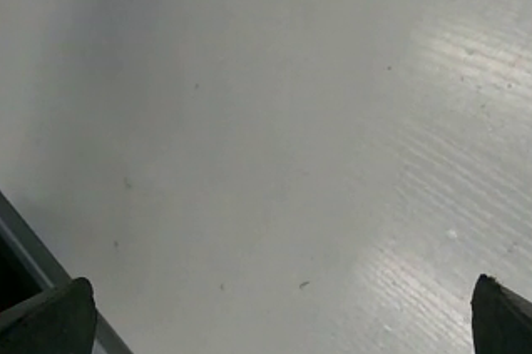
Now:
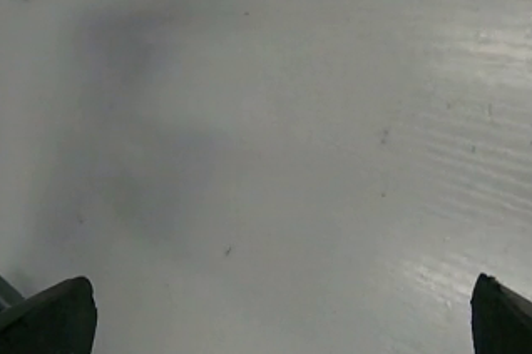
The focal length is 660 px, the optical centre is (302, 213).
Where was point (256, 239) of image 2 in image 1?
[338, 284]
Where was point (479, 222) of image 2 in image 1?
out of view
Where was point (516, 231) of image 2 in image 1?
out of view
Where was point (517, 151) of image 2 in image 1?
out of view
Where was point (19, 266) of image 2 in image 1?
[34, 199]
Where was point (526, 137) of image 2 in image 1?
out of view
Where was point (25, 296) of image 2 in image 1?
[36, 231]
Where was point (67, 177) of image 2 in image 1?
[121, 136]
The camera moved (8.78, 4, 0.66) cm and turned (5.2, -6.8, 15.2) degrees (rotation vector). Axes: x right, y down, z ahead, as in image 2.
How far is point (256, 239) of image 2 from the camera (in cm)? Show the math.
Match in image 1: (338, 284)
Lens distortion: small
With the camera's turn undone = (338, 284) rotated by (-5.2, 6.8, -15.2) degrees = (444, 323)
Parallax in x = 444 - 256 = 188 px
Pixels from centre = 444 - 302 = 142 px
Depth = (focal length × move right - pixels from centre × move ahead) / parallax = (660 × 8.78 - 142 × 0.66) / 188 = (5794.8 - 93.72) / 188 = 5701.08 / 188 = 30.3 cm
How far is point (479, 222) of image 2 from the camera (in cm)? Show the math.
Match in image 1: out of view, so can't triangulate
Depth ≈ 21.9 cm
